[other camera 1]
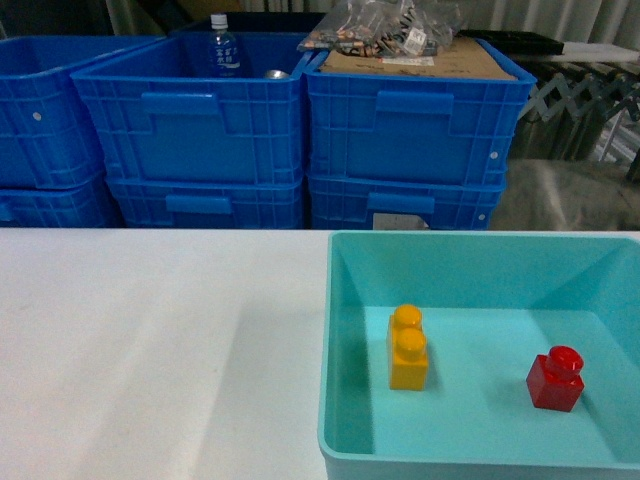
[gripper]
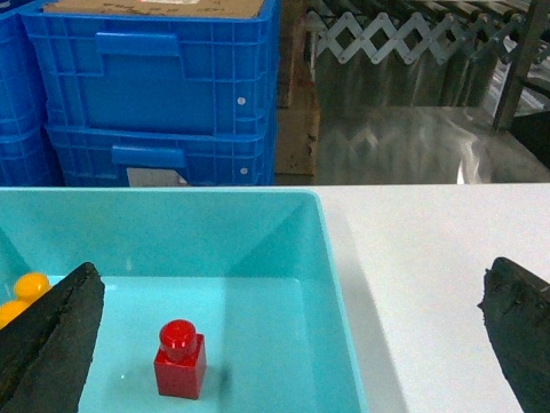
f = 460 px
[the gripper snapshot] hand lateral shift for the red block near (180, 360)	left 6.3 cm
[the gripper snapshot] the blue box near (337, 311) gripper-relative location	right 4.3 cm, down 15.3 cm and forward 13.3 cm
